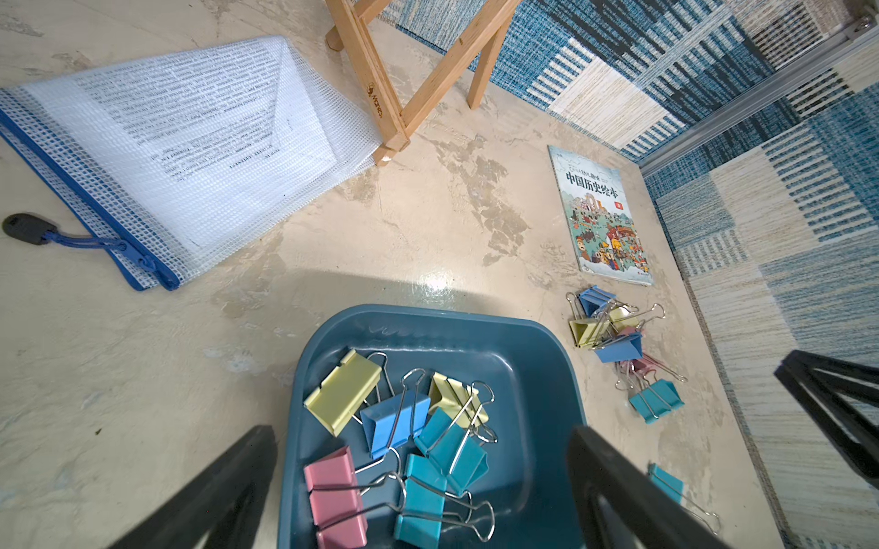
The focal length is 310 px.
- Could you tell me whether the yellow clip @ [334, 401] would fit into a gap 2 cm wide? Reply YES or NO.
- NO
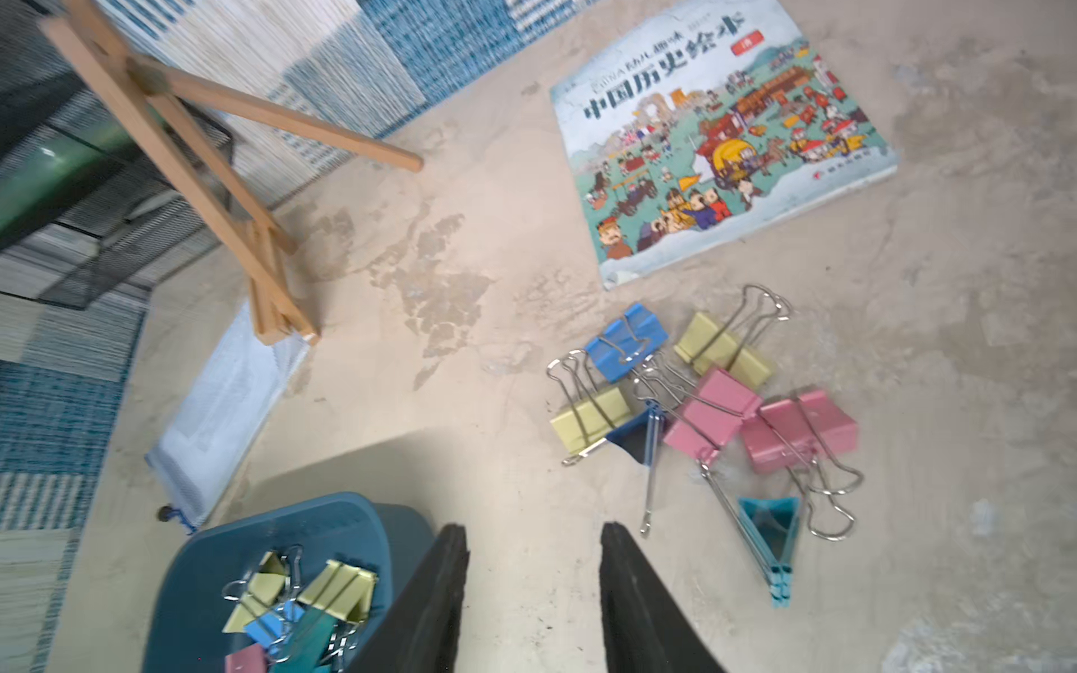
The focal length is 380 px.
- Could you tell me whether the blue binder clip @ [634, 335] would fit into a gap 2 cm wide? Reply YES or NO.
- NO
